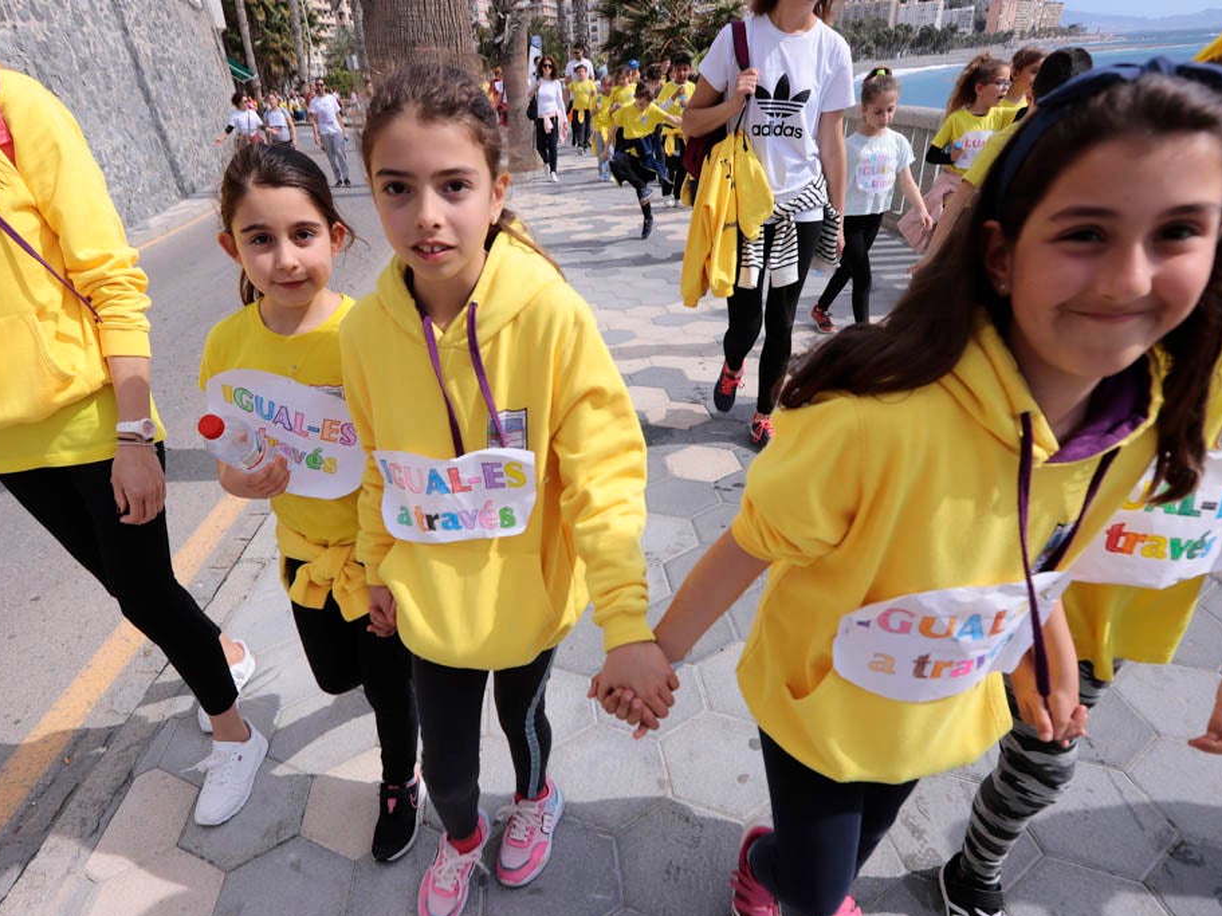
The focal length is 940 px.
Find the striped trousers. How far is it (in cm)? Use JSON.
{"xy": [1021, 785], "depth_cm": 125.0}
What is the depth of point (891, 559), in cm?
95.3
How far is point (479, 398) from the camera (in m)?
1.108
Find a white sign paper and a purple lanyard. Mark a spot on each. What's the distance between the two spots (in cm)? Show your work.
White sign paper: pixel (940, 637), depth ≈ 95.7 cm
Purple lanyard: pixel (1056, 551), depth ≈ 98.5 cm
Offset in the image plane ≈ 15.8 cm
Depth offset = 98.5 - 95.7 = 2.8 cm
Total distance = √(offset in the image plane² + depth offset²) = √(15.8² + 2.8²) = 16.0 cm
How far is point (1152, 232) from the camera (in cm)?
77.4
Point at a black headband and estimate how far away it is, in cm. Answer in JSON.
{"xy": [1103, 82], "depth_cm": 76.9}
